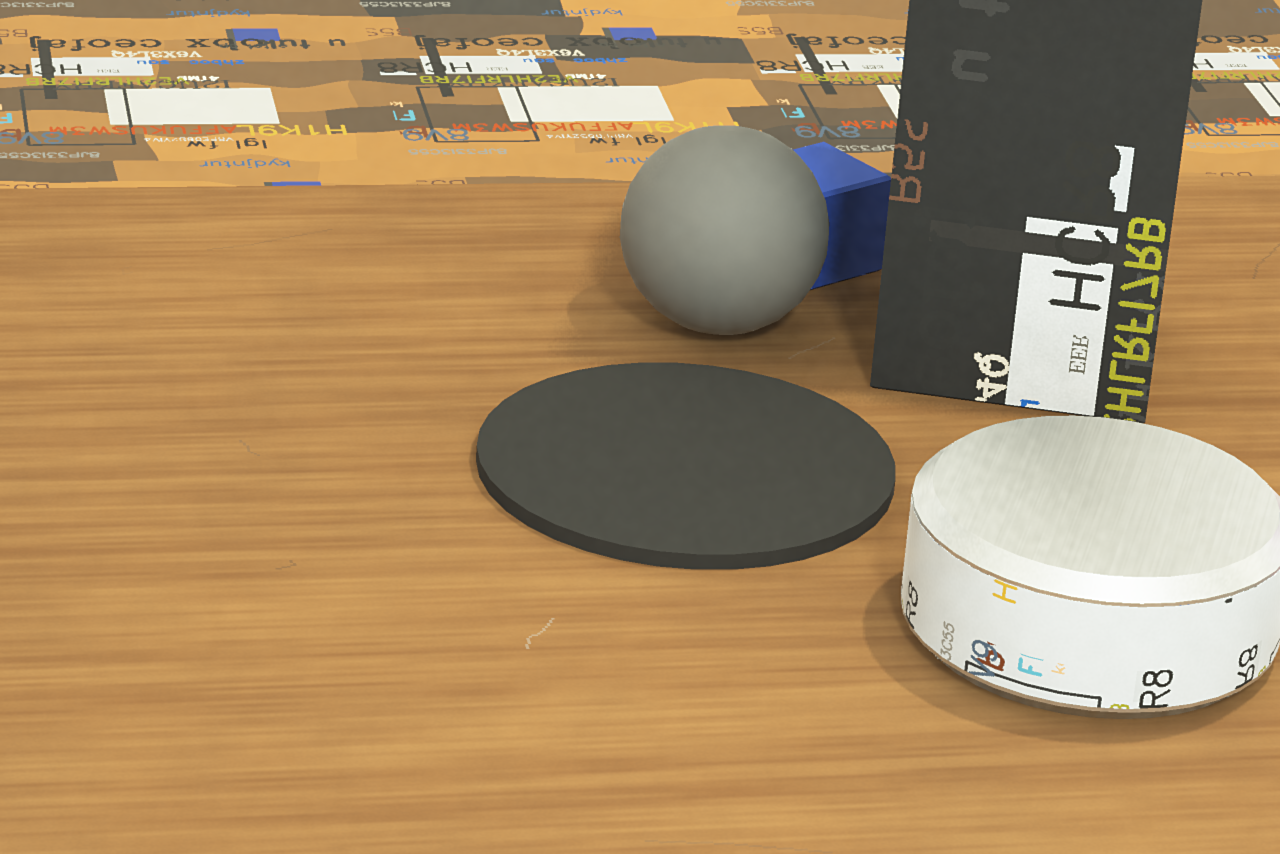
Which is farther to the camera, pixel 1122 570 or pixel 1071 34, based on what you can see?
pixel 1071 34

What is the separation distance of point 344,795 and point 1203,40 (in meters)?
2.490

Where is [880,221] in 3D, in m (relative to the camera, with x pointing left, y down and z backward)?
(-0.063, -0.054, -1.108)

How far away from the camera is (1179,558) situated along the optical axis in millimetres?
907

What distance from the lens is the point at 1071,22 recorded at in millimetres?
1002

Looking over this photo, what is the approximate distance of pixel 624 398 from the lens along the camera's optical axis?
1.029 m

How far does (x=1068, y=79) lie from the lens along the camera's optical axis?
1.008m

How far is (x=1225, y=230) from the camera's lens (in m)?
1.157

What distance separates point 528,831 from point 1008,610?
4.74 inches

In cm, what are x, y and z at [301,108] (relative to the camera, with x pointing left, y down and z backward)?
(24.3, -22.9, -303.0)

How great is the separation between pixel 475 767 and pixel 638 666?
0.057 meters

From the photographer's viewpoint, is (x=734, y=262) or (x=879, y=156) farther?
(x=879, y=156)

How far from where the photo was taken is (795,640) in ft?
3.068

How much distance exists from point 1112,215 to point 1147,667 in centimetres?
15.6

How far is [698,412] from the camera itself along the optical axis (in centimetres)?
102.5

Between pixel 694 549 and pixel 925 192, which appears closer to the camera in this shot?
pixel 694 549

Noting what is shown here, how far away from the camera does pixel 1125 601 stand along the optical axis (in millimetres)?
896
